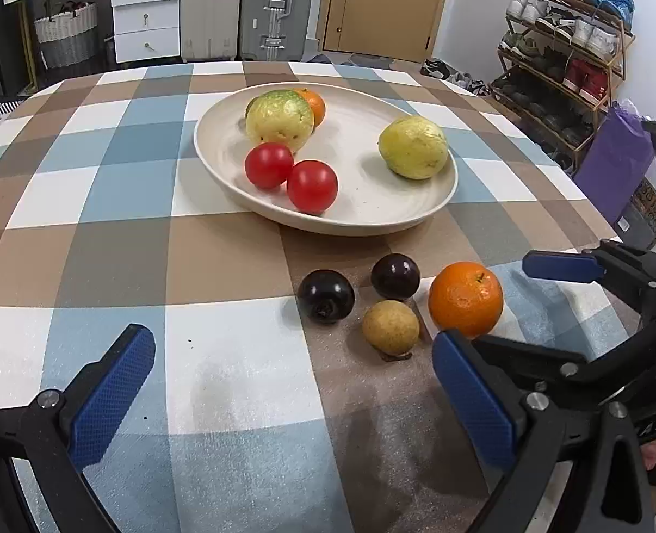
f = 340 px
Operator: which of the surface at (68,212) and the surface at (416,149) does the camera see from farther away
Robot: The surface at (416,149).
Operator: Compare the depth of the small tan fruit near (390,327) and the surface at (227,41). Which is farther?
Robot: My answer is the surface at (227,41).
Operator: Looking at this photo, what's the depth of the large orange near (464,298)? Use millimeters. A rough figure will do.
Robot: Approximately 145 mm.
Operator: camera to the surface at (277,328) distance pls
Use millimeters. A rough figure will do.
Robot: Somewhere near 146 mm.
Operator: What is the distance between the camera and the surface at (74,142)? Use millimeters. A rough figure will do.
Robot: 207 mm from the camera.
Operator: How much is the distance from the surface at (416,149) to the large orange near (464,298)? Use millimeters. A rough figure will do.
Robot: Somewhere around 123 mm.
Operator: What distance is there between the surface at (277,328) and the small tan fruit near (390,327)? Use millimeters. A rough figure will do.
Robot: That's roughly 49 mm.
